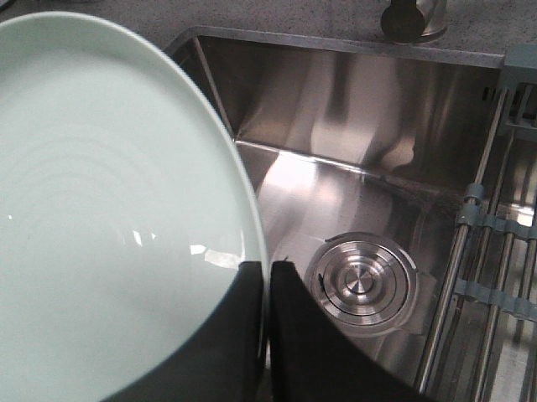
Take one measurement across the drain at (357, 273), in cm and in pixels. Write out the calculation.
True span ~ 13.3 cm
Opposite edges: (326, 242), (403, 319)
Apparent span = sqrt((403 - 326)**2 + (319 - 242)**2) = 109 px
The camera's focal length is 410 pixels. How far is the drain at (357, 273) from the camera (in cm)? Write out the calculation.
Depth = focal length * true span / apparent span = 410 * 13.3 / 109 = 50.0 cm
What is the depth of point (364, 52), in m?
0.478
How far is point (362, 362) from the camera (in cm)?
7.0
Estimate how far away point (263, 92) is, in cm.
60.7
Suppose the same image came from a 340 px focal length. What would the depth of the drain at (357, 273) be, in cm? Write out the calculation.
Depth = focal length * true span / apparent span = 340 * 13.3 / 109 = 41.5 cm
